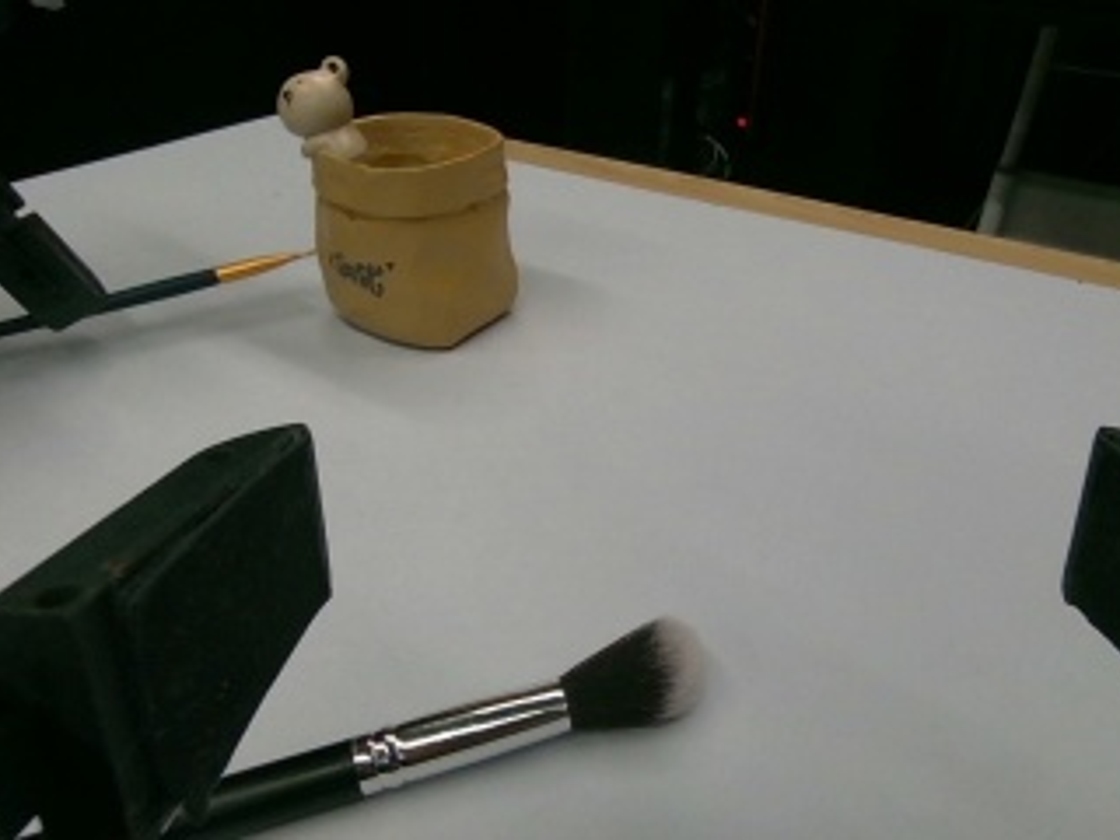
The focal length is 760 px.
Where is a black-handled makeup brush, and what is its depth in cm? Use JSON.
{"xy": [481, 726], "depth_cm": 16.3}
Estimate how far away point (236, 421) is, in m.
0.28
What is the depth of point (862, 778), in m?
0.17
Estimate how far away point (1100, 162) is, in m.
1.46
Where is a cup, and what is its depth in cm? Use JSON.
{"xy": [411, 225], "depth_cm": 28.3}
